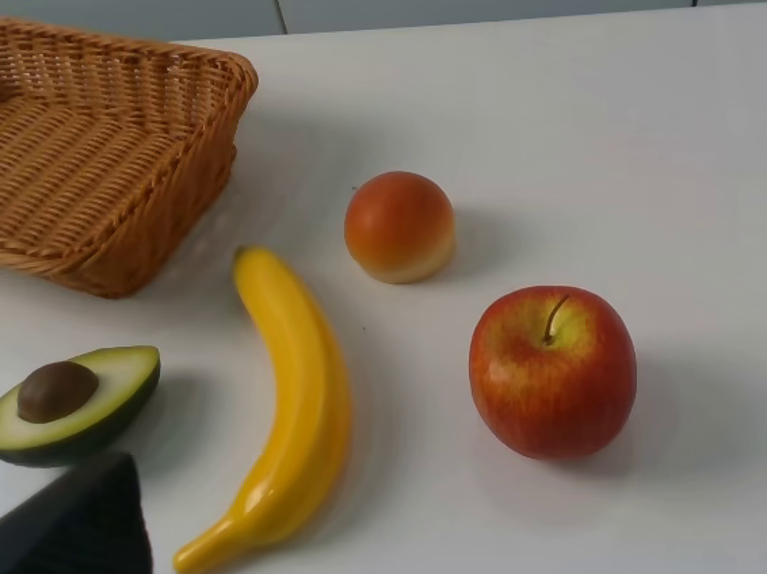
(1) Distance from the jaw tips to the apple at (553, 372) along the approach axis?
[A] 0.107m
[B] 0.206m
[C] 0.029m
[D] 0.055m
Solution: B
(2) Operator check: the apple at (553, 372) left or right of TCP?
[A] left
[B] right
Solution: B
